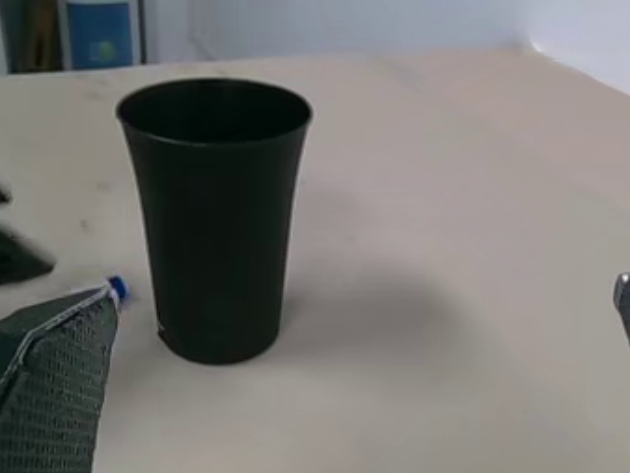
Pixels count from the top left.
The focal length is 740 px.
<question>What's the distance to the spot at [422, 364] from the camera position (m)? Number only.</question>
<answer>0.336</answer>
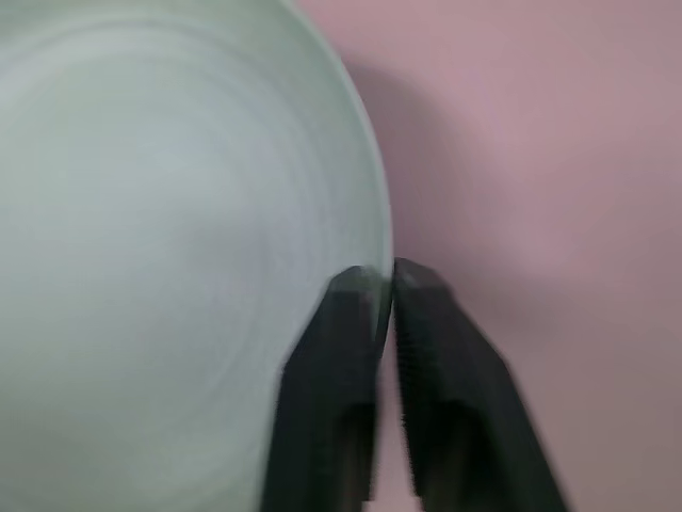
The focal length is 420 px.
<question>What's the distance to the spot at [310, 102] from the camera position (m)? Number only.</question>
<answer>0.117</answer>
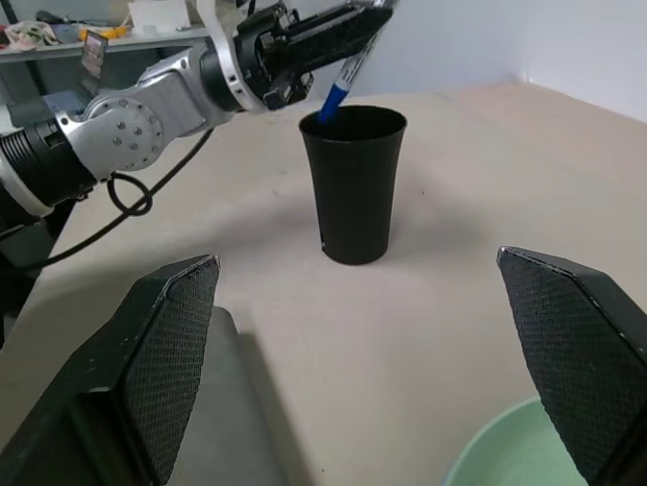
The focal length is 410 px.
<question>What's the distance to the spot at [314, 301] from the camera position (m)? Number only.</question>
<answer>0.305</answer>
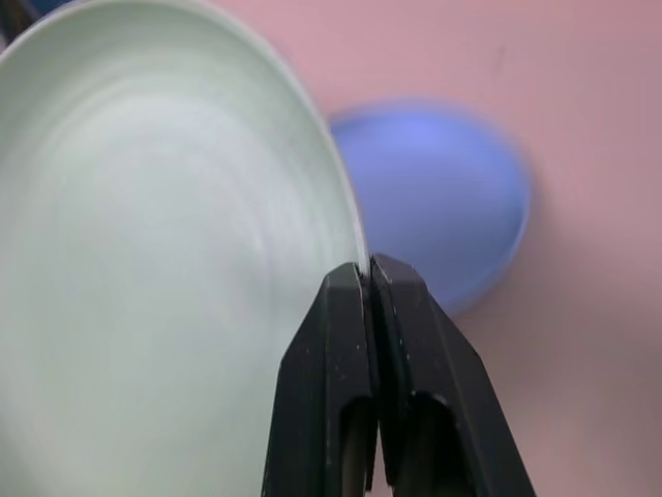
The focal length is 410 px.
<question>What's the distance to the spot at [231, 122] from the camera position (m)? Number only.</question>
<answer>0.127</answer>
